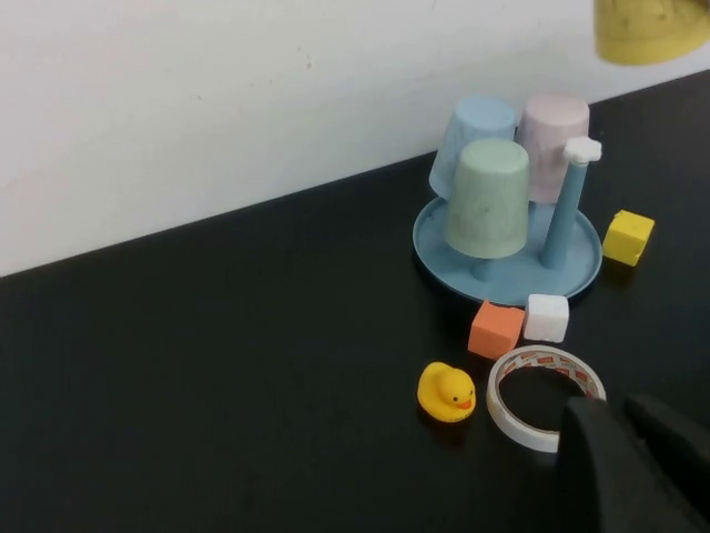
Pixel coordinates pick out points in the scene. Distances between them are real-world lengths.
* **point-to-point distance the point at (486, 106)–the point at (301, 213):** 21.9 cm
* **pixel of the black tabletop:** (221, 366)
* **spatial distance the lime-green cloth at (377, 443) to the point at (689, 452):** not found
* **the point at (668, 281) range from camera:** 64.5 cm
